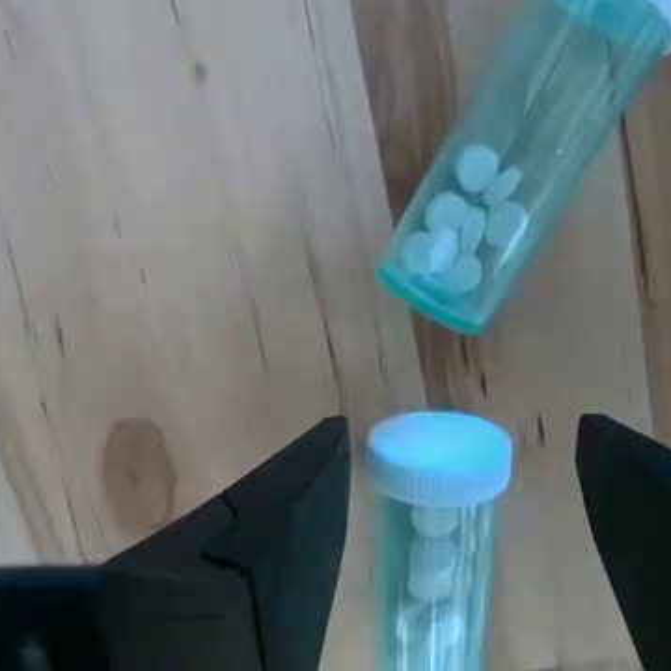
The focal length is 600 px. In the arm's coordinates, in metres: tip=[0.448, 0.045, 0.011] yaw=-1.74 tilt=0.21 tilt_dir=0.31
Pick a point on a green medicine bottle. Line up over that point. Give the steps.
Green medicine bottle: pixel (437, 541)
Going straight down, the gripper lands at: (474, 438)
Error right in the image: about -0.006 m
Error up in the image: about -0.022 m
Image right, in the arm's axes = (cos(yaw), sin(yaw)) = (cos(-1.74), sin(-1.74)) = (-0.168, -0.986)
Image up, in the arm's axes = (-sin(yaw), cos(yaw)) = (0.986, -0.168)
Move = error right * image right + error up * image up = -0.006 * (-0.168, -0.986) + (-0.022) * (0.986, -0.168) = (-0.021, 0.010) m
Target = tip + move = (0.448, 0.045) + (-0.021, 0.010) = (0.427, 0.055) m
Distance to move = sqrt((-0.021)^2 + 0.010^2) = 0.023 m
Lined up before moving (within 0.02 m)? 0.023 >= 0.02, so no
